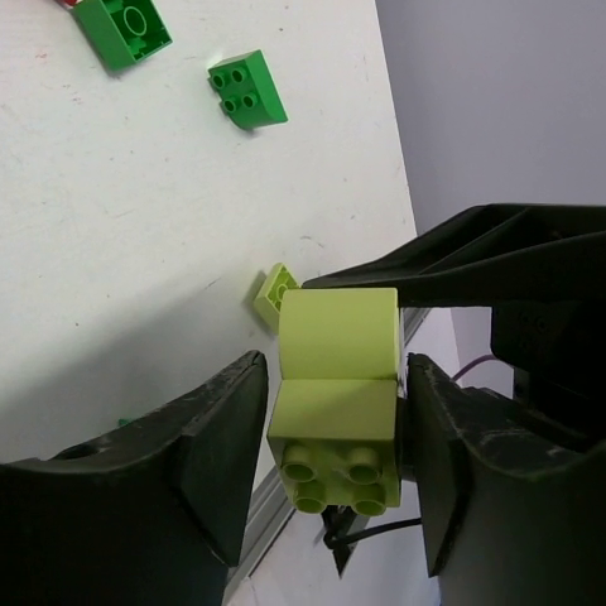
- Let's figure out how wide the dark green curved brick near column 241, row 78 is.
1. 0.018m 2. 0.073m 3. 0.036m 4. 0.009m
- 3
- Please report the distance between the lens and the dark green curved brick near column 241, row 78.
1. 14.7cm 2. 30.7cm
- 2
